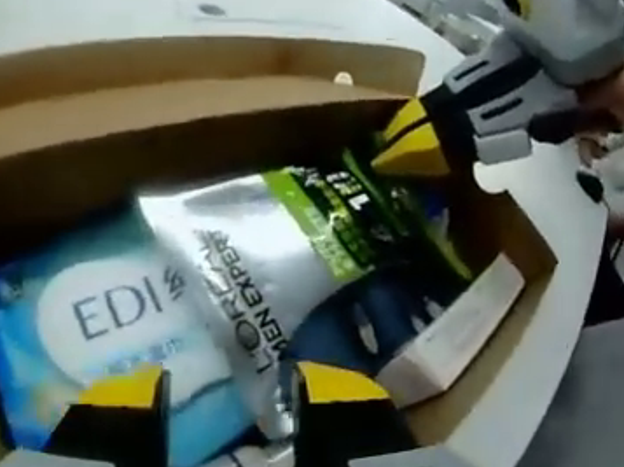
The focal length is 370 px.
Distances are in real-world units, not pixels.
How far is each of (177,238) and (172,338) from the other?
0.144 ft

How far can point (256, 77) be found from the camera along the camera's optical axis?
314 mm

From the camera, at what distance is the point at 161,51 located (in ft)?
0.818

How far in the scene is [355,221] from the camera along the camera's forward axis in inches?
7.62

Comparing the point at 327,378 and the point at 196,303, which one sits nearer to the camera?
the point at 327,378

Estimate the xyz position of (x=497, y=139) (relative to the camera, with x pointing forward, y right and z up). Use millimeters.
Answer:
(175, 101, 47)

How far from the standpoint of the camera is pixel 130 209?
0.153m

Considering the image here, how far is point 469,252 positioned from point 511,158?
8.5cm

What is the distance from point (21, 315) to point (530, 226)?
0.915 ft

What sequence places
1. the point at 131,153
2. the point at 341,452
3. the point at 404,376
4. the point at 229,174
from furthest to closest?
the point at 229,174 > the point at 404,376 > the point at 131,153 > the point at 341,452

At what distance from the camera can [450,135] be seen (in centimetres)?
19.0

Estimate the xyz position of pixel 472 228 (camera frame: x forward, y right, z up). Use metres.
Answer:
(0.241, 0.113, 0.002)

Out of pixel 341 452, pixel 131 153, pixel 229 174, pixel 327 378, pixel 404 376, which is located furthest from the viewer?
pixel 229 174

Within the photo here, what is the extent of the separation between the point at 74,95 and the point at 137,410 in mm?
238

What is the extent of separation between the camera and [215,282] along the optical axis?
0.151m

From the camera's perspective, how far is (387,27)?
2.249 feet

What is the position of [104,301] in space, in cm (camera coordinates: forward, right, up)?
(13.2, -8.3, -3.0)

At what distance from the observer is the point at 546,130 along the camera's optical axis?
0.166 meters

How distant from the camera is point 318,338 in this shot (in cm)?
15.6

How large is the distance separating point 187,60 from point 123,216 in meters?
0.179

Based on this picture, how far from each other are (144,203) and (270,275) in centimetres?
6.5

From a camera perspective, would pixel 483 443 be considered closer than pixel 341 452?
No
